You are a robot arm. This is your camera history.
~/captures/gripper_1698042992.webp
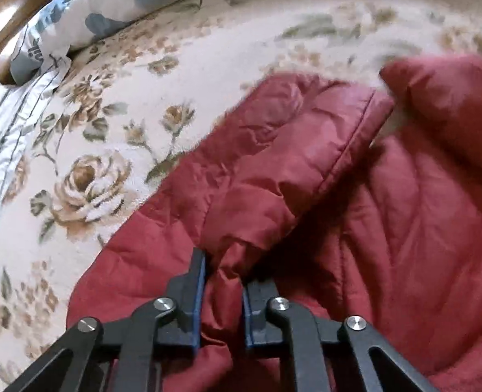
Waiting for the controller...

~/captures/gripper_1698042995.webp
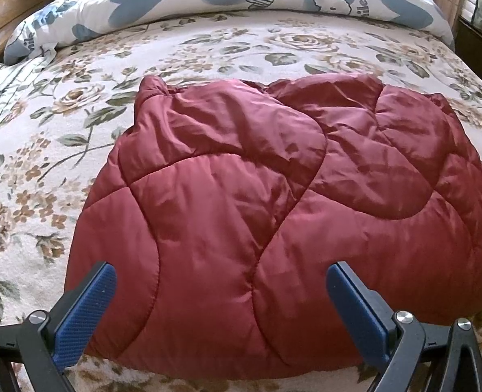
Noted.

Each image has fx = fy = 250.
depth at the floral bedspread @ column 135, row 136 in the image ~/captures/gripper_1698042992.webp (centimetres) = 26.0
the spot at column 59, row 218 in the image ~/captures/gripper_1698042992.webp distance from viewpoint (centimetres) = 24.9
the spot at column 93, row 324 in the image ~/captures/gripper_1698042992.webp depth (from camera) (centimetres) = 6.2
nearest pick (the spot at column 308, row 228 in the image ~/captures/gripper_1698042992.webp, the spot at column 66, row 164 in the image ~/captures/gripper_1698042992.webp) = spot at column 308, row 228 in the image ~/captures/gripper_1698042992.webp
